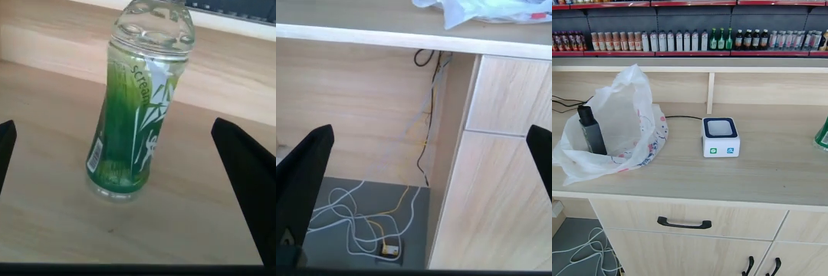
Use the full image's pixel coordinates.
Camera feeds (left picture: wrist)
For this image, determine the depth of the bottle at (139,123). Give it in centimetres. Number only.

21.8

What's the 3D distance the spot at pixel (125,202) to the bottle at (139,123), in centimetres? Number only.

9.9

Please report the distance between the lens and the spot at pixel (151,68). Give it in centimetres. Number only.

19.1

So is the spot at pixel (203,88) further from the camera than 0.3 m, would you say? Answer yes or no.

Yes

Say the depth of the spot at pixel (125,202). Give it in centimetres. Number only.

27.1

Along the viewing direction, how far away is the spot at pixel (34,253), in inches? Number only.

7.5

